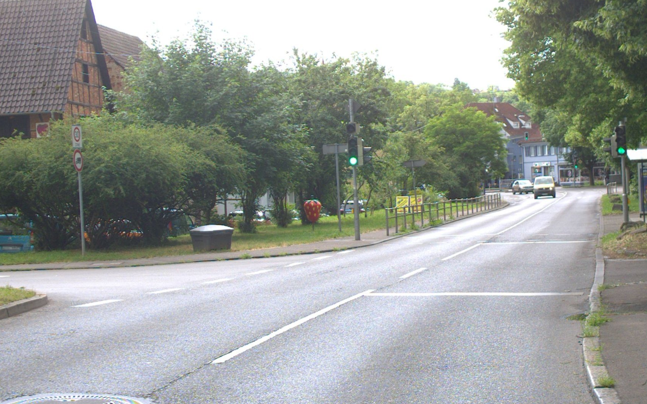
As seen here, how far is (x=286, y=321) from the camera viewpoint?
16.2 metres

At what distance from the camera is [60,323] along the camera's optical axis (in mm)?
15931

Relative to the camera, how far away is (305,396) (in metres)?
9.99

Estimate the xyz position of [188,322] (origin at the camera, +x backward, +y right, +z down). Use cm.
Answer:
(-1600, -165, 147)

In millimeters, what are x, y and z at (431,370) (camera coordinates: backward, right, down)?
(-11413, 947, 1462)

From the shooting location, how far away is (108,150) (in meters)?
35.7

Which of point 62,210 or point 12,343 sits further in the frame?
point 62,210

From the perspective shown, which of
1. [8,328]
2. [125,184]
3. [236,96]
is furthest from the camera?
[236,96]

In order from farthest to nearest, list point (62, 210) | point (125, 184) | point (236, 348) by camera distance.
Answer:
point (62, 210), point (125, 184), point (236, 348)

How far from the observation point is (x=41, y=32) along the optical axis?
59294 mm

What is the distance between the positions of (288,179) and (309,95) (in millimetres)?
7913

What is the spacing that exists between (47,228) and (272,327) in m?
24.3

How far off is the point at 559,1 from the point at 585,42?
3.73ft

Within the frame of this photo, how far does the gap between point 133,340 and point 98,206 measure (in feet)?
75.6

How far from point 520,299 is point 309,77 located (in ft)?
117

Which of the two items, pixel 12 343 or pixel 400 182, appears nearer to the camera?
pixel 12 343

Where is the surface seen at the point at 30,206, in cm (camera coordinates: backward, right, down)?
(-3827, -858, 13)

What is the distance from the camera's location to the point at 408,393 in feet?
33.0

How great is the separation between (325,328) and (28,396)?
6.13 meters

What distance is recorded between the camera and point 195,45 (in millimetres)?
44736

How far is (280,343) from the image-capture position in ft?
44.5

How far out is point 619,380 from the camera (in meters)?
10.1

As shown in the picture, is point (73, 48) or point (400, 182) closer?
point (73, 48)
